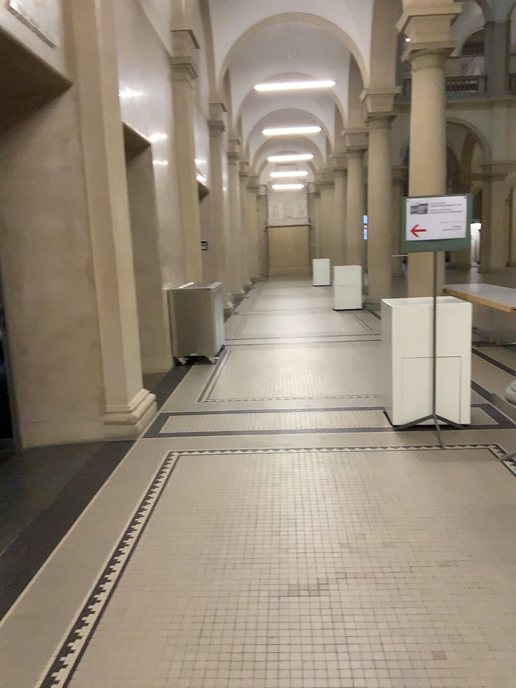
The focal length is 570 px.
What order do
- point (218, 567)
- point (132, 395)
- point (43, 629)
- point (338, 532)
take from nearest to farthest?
point (43, 629), point (218, 567), point (338, 532), point (132, 395)

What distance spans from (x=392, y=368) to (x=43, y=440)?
2.83 m

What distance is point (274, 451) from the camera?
4219 millimetres

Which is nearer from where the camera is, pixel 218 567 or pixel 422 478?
pixel 218 567

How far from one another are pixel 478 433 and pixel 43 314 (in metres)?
3.49

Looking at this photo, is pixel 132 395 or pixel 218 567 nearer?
pixel 218 567

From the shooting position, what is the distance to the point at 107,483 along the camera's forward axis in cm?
371

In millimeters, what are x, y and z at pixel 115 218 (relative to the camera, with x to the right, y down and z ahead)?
(-1123, -972, 4484)

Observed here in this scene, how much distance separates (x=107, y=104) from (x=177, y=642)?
3.79m

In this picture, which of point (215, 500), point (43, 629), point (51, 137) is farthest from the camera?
point (51, 137)

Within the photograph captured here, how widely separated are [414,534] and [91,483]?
2034 millimetres

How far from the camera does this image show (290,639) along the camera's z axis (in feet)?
7.18

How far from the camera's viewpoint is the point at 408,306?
448 centimetres

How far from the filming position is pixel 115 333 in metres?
4.67

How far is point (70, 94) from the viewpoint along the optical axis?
4270 mm

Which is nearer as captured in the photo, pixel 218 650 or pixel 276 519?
pixel 218 650

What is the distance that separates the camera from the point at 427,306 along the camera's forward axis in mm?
4461

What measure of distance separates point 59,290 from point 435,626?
3478mm

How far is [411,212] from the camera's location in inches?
166

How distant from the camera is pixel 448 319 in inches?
175

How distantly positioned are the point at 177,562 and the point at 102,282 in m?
2.50

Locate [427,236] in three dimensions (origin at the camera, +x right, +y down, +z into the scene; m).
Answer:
(1.22, -0.77, 4.16)

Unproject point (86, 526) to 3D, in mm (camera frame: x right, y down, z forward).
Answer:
(-953, 1018, 3158)
